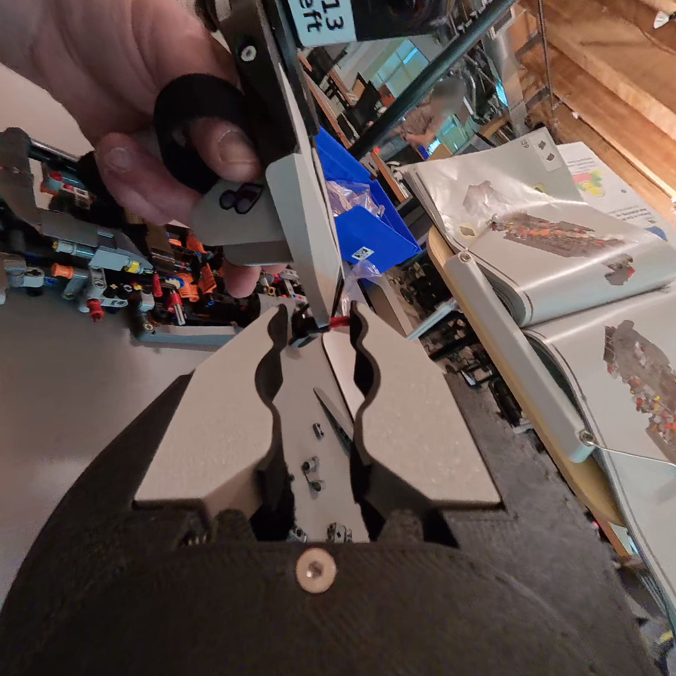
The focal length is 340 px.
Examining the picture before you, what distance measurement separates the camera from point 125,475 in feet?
0.210

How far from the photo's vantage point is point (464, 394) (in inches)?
3.49

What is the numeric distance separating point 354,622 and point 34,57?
23.8cm

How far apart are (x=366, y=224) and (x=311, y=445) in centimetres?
37.1

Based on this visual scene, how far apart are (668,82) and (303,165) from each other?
5609mm

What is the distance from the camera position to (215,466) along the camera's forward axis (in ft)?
0.219

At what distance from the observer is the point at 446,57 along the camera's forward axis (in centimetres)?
89.3

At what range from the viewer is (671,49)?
12.143ft

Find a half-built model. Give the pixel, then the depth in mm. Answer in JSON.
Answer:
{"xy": [71, 241], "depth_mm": 165}

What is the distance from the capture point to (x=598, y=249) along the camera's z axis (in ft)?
1.165

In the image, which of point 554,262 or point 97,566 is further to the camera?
point 554,262

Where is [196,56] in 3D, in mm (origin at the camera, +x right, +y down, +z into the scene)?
(-55, -110, 128)

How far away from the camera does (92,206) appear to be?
0.210 m

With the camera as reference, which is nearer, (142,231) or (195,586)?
(195,586)

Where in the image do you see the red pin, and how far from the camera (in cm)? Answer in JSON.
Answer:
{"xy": [339, 321], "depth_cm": 14.3}

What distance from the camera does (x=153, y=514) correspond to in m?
0.058

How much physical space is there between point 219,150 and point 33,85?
0.285 m

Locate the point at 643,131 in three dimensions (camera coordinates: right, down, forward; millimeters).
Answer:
(4083, -2784, 4765)
